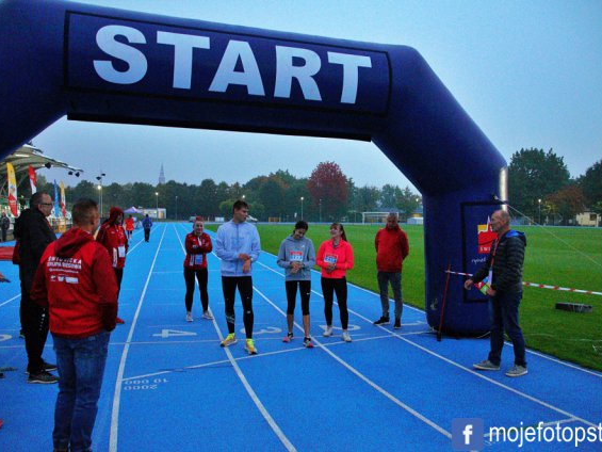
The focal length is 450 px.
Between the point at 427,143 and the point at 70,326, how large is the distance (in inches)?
213

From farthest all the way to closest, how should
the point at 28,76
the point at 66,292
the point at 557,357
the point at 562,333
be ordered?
1. the point at 562,333
2. the point at 557,357
3. the point at 28,76
4. the point at 66,292

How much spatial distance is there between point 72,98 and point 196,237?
3734 millimetres

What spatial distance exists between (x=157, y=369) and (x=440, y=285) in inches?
178

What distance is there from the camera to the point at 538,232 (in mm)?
51116

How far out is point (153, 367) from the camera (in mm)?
5874

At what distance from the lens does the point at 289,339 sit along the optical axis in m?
7.10

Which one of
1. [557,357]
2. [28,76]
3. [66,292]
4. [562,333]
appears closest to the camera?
[66,292]

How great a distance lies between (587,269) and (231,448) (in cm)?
1723

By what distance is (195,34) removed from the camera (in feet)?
18.2

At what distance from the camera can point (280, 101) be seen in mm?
6005

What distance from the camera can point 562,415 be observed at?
4455 millimetres

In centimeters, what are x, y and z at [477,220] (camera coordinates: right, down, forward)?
(280, -9, 713)

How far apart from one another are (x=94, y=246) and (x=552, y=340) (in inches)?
274

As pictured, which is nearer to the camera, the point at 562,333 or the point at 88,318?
the point at 88,318

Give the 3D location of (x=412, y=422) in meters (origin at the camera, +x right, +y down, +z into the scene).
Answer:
(1.06, 1.86, 4.26)

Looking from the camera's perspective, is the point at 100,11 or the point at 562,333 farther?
the point at 562,333

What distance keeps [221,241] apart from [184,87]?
216 centimetres

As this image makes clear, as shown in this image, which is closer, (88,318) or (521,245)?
(88,318)

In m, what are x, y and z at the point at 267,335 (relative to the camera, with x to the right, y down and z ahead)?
(-0.55, 1.84, 7.60)

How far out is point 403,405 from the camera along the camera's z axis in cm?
466

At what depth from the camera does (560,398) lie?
4.88 meters

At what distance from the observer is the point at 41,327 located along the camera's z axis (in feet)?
17.5
